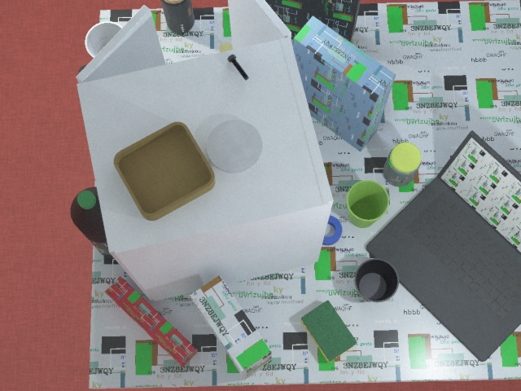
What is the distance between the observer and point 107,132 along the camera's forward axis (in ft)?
4.59

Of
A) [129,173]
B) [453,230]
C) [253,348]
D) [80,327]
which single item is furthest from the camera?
[80,327]

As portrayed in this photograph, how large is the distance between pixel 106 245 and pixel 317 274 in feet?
1.42

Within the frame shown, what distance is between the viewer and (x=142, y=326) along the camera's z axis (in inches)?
69.29

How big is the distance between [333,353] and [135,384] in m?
0.40

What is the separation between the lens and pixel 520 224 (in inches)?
68.75

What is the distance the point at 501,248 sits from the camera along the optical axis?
1817 millimetres

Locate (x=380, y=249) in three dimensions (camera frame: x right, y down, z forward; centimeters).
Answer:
(24.6, 11.1, 182.1)

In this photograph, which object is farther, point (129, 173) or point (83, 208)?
point (83, 208)

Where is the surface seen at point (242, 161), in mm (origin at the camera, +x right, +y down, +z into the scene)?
(-28, -52, 1381)

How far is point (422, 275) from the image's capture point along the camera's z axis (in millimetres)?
1805

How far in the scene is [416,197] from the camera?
184.9 cm

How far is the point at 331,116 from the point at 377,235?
0.858 feet

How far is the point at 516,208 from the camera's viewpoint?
5.650 feet

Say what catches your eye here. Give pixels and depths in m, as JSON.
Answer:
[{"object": "tray", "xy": [164, 171], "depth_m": 1.379}]

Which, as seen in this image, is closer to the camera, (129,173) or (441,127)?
(129,173)

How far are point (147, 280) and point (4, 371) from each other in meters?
1.12

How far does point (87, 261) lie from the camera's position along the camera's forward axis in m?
2.60
